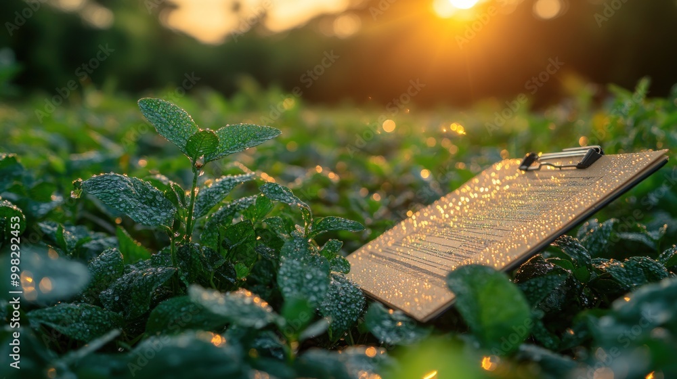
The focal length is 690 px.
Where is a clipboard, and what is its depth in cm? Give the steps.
Position in the image: (493, 222)
Edges: (361, 287), (667, 151)
Size in the image = sqrt((667 - 361)^2 + (287 - 151)^2) = 335 px
True size ≈ 33.8 cm
Distance from the camera = focal length * true size / size in the image = 690 * 33.8 / 335 = 69.6 cm
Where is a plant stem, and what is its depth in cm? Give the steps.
Position in the image: (191, 205)
Edges: (187, 241), (194, 164)
Size in the image = sqrt((194 - 187)^2 + (241 - 164)^2) = 77 px
True size ≈ 7.5 cm
Distance from the camera = focal length * true size / size in the image = 690 * 7.5 / 77 = 67.2 cm
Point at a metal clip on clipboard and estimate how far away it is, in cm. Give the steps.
Position in the image: (564, 153)
Edges: (520, 164), (603, 153)
Size in the image = sqrt((603 - 520)^2 + (164 - 153)^2) = 84 px
True size ≈ 9.2 cm
Distance from the camera = focal length * true size / size in the image = 690 * 9.2 / 84 = 75.6 cm
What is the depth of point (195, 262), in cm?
66.2
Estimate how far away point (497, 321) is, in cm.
52.5
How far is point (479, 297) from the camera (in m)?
0.53
